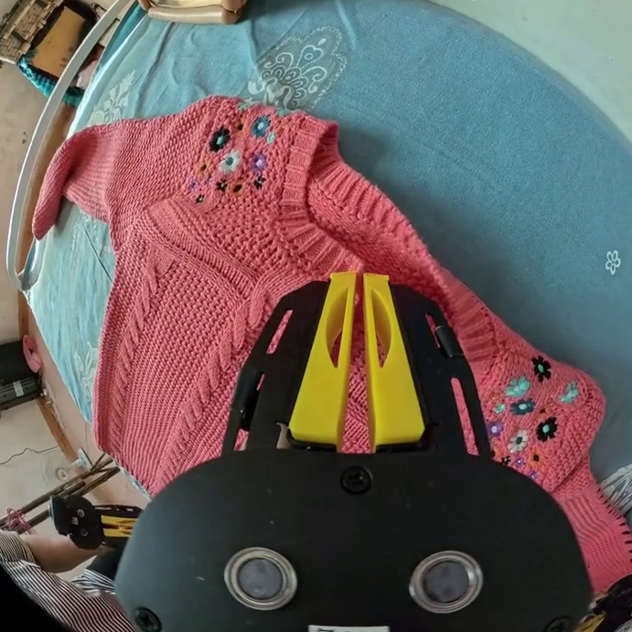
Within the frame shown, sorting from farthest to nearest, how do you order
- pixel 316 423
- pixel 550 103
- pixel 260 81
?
pixel 260 81 → pixel 550 103 → pixel 316 423

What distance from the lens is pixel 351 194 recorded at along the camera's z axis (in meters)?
0.16

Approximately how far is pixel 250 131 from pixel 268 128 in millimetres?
21

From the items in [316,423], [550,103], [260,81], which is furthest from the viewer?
[260,81]

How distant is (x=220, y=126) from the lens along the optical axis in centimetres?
18.2

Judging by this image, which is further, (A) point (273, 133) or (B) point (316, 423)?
(A) point (273, 133)

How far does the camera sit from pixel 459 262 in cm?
16.7

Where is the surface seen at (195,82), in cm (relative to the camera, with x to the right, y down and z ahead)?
(-15.5, -25.8, 20.3)

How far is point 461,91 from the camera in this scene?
5.19 inches

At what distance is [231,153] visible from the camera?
7.37 inches

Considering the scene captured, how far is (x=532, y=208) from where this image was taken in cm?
13.7

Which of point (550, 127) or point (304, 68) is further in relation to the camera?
point (304, 68)

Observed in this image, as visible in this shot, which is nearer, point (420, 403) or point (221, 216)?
point (420, 403)

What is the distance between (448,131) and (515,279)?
0.13 m

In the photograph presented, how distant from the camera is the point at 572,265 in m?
0.13

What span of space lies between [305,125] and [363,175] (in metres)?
0.06

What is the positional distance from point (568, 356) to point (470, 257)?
5.17 inches

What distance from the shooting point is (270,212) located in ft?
0.61

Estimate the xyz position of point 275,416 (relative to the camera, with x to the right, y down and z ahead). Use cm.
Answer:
(-1.1, 2.7, 6.8)

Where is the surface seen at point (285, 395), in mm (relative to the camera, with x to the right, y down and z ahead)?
(-9, 23, 72)

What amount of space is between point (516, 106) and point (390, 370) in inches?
9.21

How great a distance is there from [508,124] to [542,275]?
0.13 metres

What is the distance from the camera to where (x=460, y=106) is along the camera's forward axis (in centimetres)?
13.6
